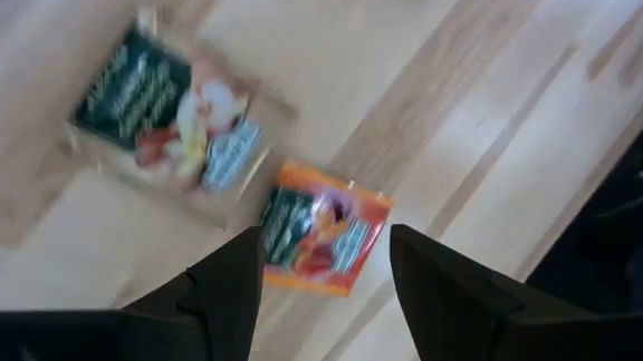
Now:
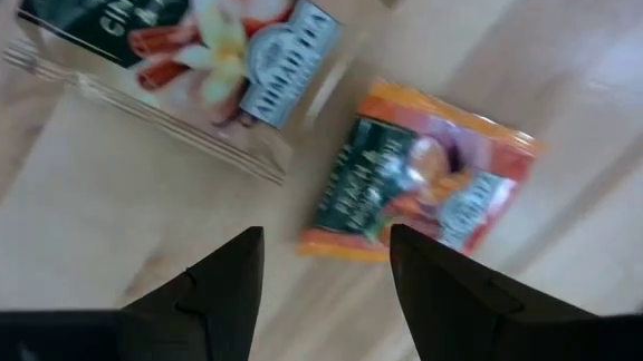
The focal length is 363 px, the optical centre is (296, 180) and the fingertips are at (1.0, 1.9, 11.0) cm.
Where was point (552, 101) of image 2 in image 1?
[395, 174]
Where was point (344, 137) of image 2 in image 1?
[268, 197]
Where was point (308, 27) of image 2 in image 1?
[245, 132]
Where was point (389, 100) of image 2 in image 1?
[295, 174]
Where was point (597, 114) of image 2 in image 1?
[424, 182]
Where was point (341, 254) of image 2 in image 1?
[267, 280]
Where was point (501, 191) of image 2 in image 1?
[370, 232]
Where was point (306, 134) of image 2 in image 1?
[242, 195]
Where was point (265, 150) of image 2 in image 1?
[215, 207]
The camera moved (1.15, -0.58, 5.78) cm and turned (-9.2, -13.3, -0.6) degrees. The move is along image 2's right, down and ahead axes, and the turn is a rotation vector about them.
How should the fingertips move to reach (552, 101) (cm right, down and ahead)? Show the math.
In image 1: (395, 174)
Lens distortion: small
With the camera's turn undone = (395, 174) rotated by (9.2, 13.3, 0.6) degrees = (497, 113)
Disparity in x = 497 - 552 = -55 px
Pixels from centre = 497 - 296 = 201 px
Depth = (focal length * move right - pixels from centre * move ahead) / disparity = (363 * 1.15 - 201 * 5.78) / (-55) = (417.45 - 1161.78) / (-55) = -744.33 / (-55) = 13.5 cm
Right of the camera = (x - centre x) * depth / focal length = (552 - 296) * 13.5 / 363 = 9.5 cm
Down from the camera = (y - centre y) * depth / focal length = (101 - 180) * 13.5 / 363 = -2.9 cm
From the fingertips = (right, down, depth) - fingertips = (9.5, -2.9, 13.5) - (1.0, 1.9, 11.0) = (8.5, -4.8, 2.5) cm
Would closing now pinch that exact spot? no
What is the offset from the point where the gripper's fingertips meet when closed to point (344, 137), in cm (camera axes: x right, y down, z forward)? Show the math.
In image 1: (268, 197)
Lens distortion: small
With the camera's turn undone = (268, 197) rotated by (9.2, 13.3, 0.6) degrees = (353, 138)
Disparity in x = 353 - 344 = 9 px, too small to triangulate
Depth ~ 11.5 cm
Right of the camera = (x - centre x) * depth / focal length = (344 - 296) * 11.5 / 363 = 1.5 cm
Down from the camera = (y - centre y) * depth / focal length = (137 - 180) * 11.5 / 363 = -1.4 cm
From the fingertips = (right, down, depth) - fingertips = (1.5, -1.4, 11.5) - (1.0, 1.9, 11.0) = (0.5, -3.3, 0.5) cm
Would closing now pinch that exact spot? no
